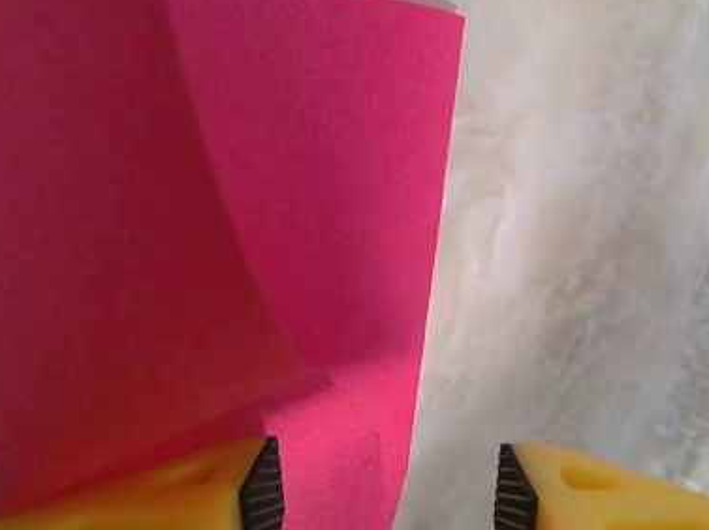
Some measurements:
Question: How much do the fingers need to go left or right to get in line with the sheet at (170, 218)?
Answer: 0.9 inches left

